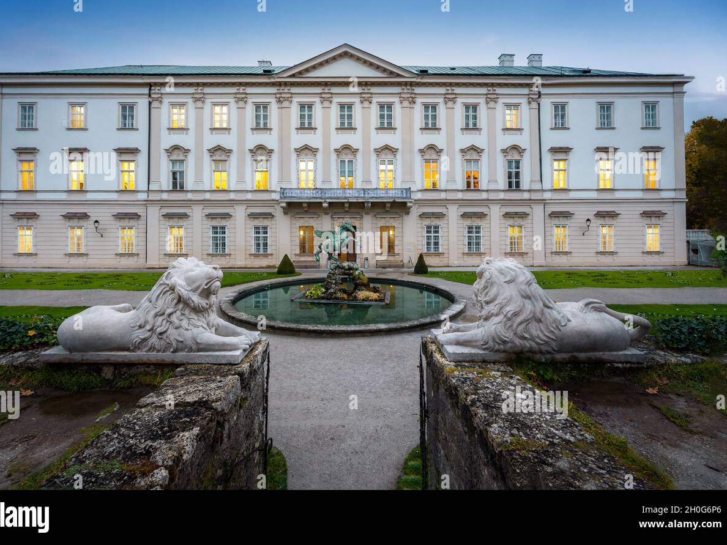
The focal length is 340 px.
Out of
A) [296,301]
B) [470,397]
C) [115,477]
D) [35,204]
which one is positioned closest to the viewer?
[115,477]

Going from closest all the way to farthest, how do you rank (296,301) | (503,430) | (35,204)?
1. (503,430)
2. (296,301)
3. (35,204)

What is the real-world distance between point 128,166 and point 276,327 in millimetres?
24260

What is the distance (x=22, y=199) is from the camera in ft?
75.8

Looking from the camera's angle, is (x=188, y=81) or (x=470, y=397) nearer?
(x=470, y=397)

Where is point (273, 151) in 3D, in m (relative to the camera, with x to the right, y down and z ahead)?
(-6.57, -8.78, 24.20)

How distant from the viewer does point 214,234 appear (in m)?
24.3

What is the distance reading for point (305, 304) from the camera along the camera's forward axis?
10.4 metres

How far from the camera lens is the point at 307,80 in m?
24.1

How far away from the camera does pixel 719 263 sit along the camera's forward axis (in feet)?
16.8

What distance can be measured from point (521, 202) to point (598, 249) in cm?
652

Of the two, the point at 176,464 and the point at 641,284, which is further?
the point at 641,284

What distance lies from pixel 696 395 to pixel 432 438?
7.08 feet

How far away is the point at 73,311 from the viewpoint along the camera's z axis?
7.55 metres

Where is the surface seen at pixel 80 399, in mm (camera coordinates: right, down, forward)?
(-2330, 1047, 2700)

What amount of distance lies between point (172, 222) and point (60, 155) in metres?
9.19

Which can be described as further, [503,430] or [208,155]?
[208,155]

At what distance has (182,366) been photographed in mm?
2883

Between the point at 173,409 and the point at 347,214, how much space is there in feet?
74.8

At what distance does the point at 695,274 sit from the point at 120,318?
21758 millimetres

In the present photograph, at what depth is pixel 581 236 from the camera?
25028 mm

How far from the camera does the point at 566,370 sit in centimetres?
305
